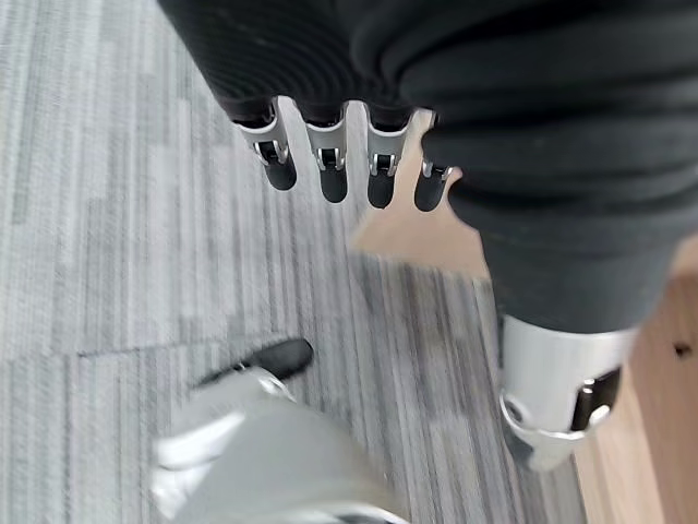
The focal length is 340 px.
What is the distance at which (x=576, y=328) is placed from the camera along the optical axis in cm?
6.4

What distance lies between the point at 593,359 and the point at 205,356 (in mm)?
573

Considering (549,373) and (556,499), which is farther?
(556,499)

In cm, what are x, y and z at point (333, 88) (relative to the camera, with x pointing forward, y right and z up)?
(7.6, -0.5, 4.3)

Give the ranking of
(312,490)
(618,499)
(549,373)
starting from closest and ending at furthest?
1. (549,373)
2. (312,490)
3. (618,499)

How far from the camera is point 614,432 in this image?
24.07 inches

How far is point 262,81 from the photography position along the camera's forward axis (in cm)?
7.7

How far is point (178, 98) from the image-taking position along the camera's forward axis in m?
0.635

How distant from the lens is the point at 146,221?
1.890ft

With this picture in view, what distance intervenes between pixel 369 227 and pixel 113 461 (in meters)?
0.501

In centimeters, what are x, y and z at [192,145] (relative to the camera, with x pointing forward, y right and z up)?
(62.1, -29.8, 24.7)

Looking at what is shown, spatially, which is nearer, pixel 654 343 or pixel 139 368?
pixel 139 368

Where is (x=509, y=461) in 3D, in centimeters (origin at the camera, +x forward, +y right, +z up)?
(62.4, 27.7, -32.5)

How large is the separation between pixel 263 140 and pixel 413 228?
362mm

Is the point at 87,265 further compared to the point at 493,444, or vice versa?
the point at 493,444

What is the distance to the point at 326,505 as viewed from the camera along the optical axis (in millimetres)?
153

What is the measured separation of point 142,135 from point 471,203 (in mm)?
718

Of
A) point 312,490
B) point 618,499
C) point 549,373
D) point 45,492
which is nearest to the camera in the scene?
point 549,373

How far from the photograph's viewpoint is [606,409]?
0.079 metres

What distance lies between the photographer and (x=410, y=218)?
0.450 metres

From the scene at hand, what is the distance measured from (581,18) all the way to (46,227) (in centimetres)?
72.4

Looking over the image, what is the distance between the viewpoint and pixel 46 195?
552 millimetres

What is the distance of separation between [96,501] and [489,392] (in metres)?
0.644
